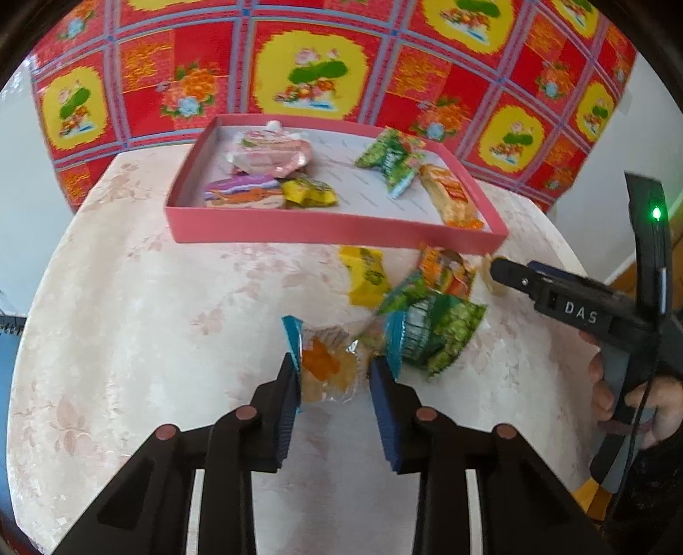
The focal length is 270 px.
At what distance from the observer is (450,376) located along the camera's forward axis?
0.15m

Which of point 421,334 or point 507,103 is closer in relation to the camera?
point 421,334

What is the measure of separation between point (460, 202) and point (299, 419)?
0.758 feet

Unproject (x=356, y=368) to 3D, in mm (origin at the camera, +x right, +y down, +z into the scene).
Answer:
(7, 40, 114)

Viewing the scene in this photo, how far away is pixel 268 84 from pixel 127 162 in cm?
17.4

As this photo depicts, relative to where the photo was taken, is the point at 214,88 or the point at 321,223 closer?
the point at 321,223

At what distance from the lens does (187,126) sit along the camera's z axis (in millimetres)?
232

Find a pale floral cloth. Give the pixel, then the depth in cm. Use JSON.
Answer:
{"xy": [122, 326], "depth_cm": 11.8}

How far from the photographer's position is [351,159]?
274 millimetres

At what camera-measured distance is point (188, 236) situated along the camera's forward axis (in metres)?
0.16

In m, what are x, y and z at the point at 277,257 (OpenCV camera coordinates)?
(-0.042, -0.013, 0.174)

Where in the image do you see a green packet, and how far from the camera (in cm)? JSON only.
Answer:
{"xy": [440, 330], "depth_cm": 13.9}

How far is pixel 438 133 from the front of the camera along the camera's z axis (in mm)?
295

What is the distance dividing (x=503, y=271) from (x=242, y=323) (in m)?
0.18

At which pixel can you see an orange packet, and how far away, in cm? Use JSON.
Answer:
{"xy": [445, 266], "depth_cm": 17.5}

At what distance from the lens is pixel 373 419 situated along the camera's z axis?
0.413 feet

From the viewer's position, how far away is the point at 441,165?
301 millimetres

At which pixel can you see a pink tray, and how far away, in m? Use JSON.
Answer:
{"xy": [326, 231], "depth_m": 0.179}

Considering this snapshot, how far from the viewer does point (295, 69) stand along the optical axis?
0.21m

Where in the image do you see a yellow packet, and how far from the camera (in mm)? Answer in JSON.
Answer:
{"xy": [366, 278], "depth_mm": 156}

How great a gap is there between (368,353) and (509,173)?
1.328 feet

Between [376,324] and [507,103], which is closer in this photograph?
[376,324]
